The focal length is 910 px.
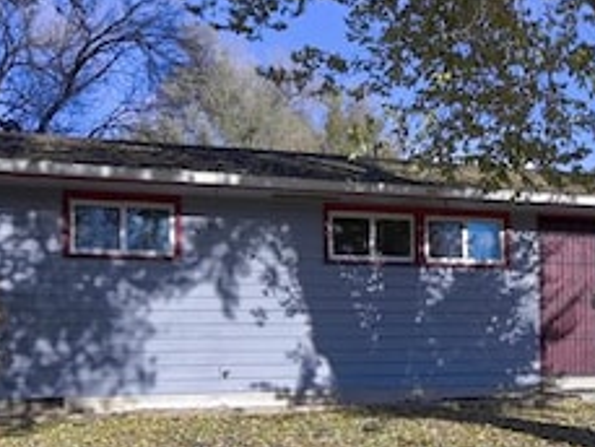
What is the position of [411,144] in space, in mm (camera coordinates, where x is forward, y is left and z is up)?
(8718, -1122, 763)

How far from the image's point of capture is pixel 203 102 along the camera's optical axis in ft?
75.4

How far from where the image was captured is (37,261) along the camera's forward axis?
10.1m

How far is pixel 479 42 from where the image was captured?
27.9 ft

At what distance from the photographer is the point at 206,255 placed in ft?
34.6

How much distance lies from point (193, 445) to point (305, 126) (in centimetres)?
2109

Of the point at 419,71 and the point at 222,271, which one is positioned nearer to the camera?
the point at 419,71

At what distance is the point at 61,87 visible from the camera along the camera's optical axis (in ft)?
63.7

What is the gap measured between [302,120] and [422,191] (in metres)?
17.6

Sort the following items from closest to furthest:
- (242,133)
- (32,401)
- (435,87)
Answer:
(435,87) < (32,401) < (242,133)

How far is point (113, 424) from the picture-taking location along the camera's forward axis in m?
8.97

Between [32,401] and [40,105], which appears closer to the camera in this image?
[32,401]

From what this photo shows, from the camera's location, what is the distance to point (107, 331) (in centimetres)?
1023

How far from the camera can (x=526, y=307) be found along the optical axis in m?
11.4

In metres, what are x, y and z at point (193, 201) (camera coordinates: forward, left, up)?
(10.52, 1.13, 0.24)

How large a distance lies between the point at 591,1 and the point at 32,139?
7.85 metres

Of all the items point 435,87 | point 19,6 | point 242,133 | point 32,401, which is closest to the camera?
point 435,87

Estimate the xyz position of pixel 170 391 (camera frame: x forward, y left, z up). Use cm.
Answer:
(1035, 138, -187)

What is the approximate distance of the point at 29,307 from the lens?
394 inches

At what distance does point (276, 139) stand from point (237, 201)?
638 inches

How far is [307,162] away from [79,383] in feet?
13.3

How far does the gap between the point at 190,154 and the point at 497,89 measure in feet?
14.9

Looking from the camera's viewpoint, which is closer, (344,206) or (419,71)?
(419,71)
